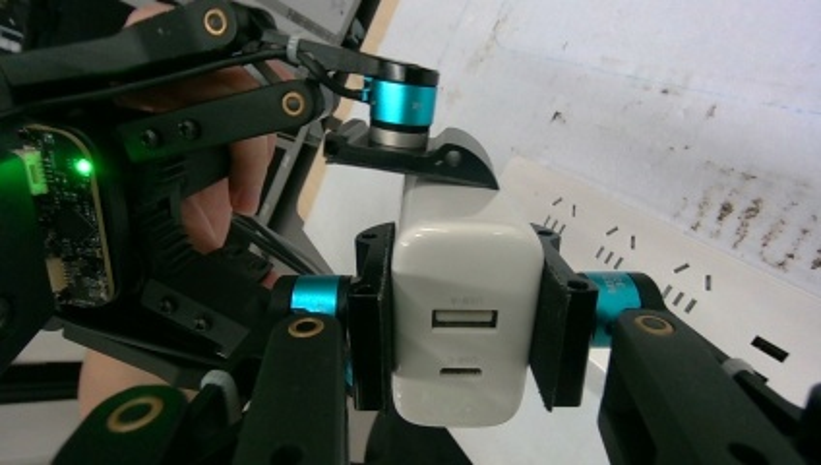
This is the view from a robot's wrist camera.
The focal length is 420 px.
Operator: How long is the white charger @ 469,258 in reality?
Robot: Somewhere around 0.056 meters.
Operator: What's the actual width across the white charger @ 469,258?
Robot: Around 0.030 meters across.
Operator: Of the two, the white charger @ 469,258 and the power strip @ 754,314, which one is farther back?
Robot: The power strip, by depth.
